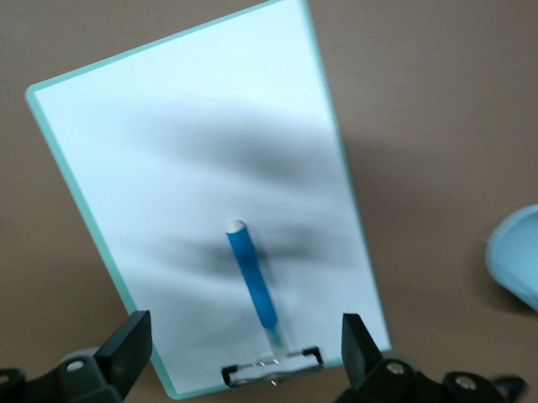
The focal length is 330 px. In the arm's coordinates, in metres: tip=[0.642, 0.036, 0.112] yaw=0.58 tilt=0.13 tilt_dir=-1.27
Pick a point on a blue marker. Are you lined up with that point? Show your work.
Blue marker: at (244, 249)
Going straight down, the gripper lands at: (261, 241)
Error right in the image: about -0.013 m
Error up in the image: about -0.002 m
Image right, in the arm's axes = (cos(yaw), sin(yaw)) = (cos(0.58), sin(0.58)) = (0.836, 0.548)
Image up, in the arm's axes = (-sin(yaw), cos(yaw)) = (-0.548, 0.836)
Move = error right * image right + error up * image up = -0.013 * (0.836, 0.548) + (-0.002) * (-0.548, 0.836) = (-0.010, -0.009) m
Target = tip + move = (0.642, 0.036) + (-0.010, -0.009) = (0.632, 0.027) m
Length of the move = sqrt((-0.010)^2 + (-0.009)^2) = 0.013 m
Lined up (within 0.02 m)? 0.013 < 0.02, so yes
